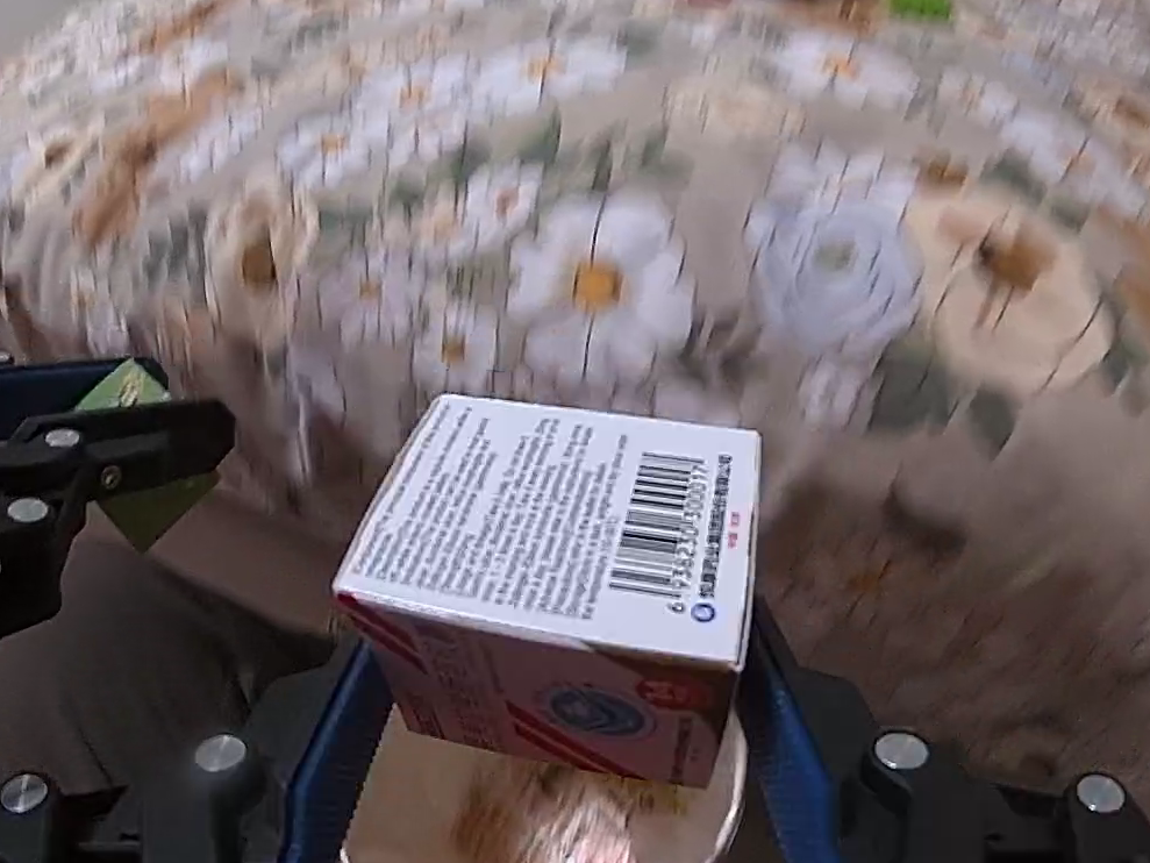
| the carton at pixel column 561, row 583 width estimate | 5.2 cm |
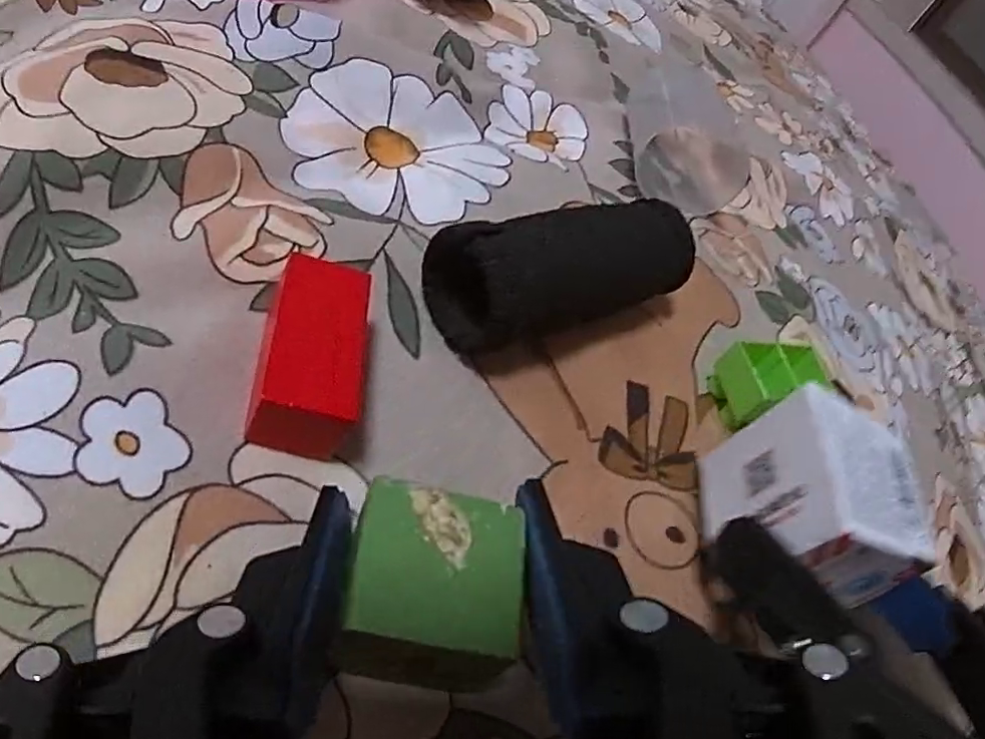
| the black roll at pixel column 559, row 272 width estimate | 3.2 cm |
